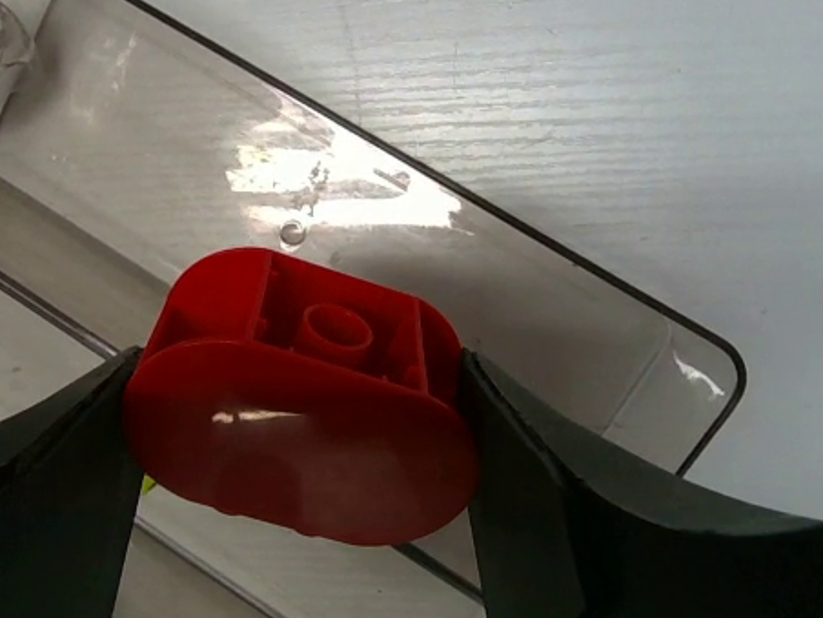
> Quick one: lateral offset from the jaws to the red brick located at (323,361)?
Right by 0.4cm.
